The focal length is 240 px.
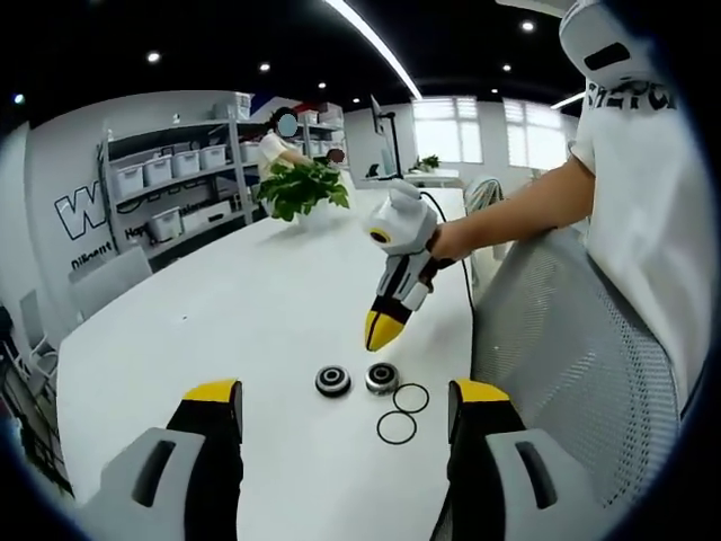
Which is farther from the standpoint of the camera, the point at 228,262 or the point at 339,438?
the point at 228,262

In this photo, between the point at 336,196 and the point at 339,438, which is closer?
the point at 339,438

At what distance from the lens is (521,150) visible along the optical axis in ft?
13.226

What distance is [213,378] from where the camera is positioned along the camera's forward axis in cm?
30.1

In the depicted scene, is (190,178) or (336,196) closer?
(336,196)

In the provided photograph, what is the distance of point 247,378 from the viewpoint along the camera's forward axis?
0.305 meters

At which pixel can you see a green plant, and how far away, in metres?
[299, 186], 0.853 metres

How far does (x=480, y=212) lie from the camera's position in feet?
0.955

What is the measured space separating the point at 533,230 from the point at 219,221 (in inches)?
100.91

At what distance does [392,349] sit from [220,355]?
29.1 cm

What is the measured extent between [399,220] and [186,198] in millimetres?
2895

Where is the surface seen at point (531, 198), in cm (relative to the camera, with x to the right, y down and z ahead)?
(24.1, -10.5, 25.0)

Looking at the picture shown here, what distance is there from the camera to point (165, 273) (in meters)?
0.779

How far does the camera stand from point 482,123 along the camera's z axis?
4.173m

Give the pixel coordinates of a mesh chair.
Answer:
(563,339)

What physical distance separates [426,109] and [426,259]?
6073mm

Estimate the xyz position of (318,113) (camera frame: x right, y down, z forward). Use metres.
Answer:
(-0.674, -2.904, 3.528)

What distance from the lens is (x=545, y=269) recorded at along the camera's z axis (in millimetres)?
241

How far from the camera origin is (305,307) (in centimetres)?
46.2
